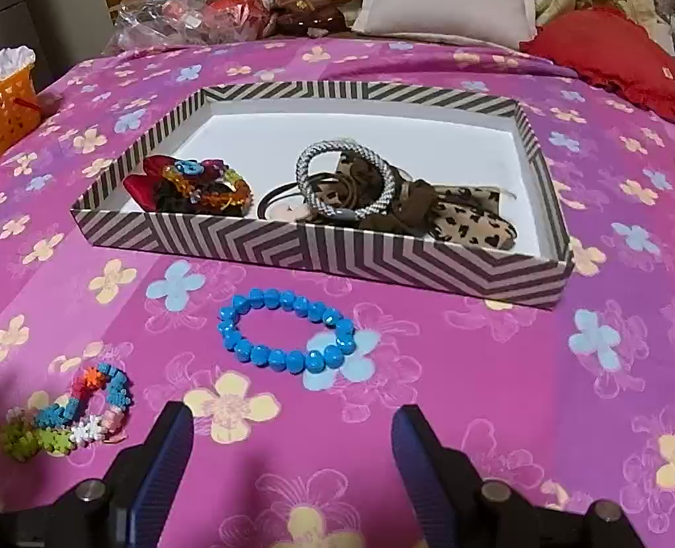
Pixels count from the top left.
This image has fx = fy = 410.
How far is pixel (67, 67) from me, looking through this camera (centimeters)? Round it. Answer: 134cm, roughly.
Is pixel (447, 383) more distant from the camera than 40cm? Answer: nope
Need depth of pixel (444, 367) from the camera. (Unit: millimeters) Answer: The depth is 187mm.
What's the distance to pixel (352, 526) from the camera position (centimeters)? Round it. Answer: Approximately 14cm.
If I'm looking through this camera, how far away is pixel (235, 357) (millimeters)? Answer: Roughly 196mm.
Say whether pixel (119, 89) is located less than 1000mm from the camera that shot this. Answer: yep
